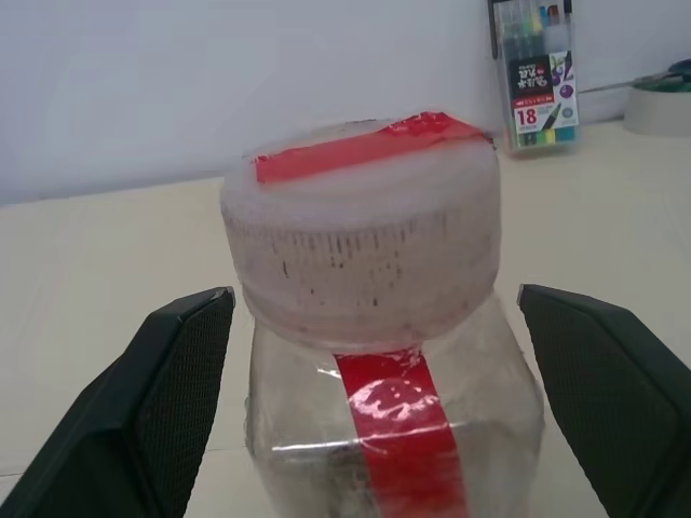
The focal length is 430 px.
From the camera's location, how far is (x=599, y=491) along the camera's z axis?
73 millimetres

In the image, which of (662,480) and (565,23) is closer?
(662,480)

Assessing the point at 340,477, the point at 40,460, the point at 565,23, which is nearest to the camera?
the point at 40,460

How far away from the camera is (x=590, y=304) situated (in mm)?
80

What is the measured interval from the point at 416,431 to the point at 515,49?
1.672ft

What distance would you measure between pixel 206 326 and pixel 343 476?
0.129 ft

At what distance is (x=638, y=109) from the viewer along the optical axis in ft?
1.64

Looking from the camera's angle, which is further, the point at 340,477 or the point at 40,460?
the point at 340,477

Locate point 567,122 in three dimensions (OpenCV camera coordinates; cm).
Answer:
(24.6, -15.5, 47.4)

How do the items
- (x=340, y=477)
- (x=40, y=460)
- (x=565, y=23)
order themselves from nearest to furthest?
(x=40, y=460), (x=340, y=477), (x=565, y=23)

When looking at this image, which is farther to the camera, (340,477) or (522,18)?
(522,18)

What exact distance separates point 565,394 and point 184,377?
0.236 ft

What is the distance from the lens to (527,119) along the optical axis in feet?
1.57

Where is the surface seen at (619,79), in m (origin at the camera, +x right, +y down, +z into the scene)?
(0.344, -0.230, 0.533)

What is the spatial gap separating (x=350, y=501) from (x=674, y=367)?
6.2 cm

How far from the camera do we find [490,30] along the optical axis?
49.9 centimetres

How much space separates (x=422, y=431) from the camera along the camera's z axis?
3.14 inches

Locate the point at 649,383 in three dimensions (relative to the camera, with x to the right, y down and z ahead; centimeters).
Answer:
(4.4, 1.8, 6.2)

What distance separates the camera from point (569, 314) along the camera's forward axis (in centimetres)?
8.2

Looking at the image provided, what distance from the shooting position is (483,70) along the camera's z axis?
1.760 ft

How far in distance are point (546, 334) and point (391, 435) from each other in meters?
0.04

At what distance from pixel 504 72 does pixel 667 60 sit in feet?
0.73

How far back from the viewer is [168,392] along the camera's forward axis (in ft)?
0.22
